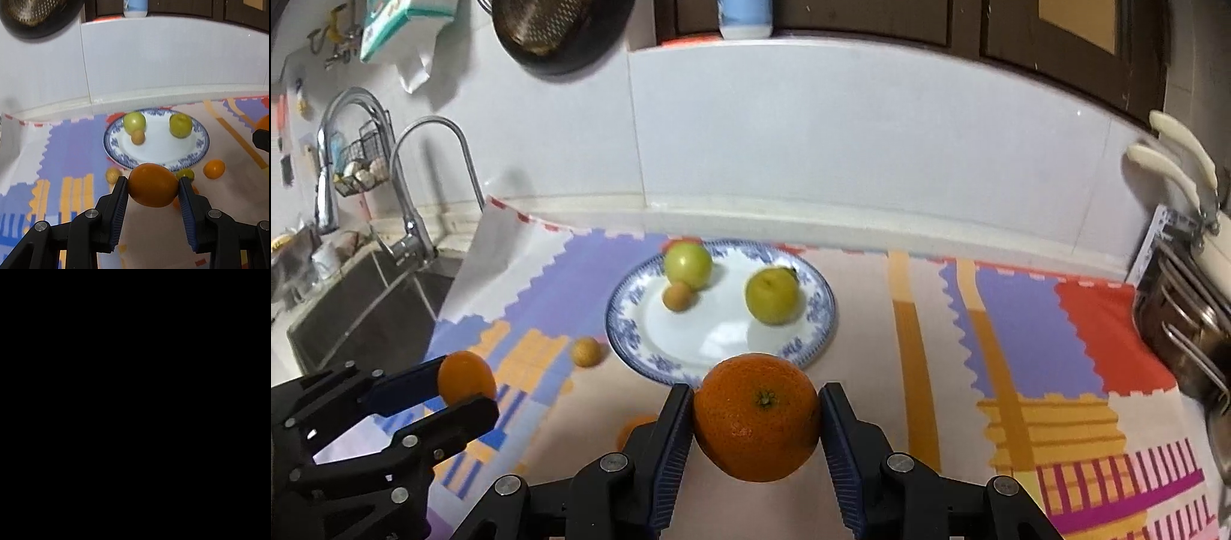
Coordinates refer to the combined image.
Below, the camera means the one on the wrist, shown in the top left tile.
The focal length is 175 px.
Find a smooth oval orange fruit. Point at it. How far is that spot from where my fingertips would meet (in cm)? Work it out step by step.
Where the fingertips would meet: at (152, 182), depth ~ 13.1 cm
Smooth oval orange fruit: at (153, 189), depth ~ 11.1 cm
Forward = object depth - fingertip depth = 11.1 - 13.1 = -2.0 cm
Right of the fingertips ~ 0.0 cm
Down from the fingertips ~ -0.1 cm
Total distance = sqrt(forward**2 + right**2 + down**2) = sqrt((-2.0)**2 + 0.0**2 + (-0.1)**2) = 2.0 cm
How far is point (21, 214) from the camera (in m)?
0.209
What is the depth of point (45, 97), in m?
0.383
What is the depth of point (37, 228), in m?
0.061
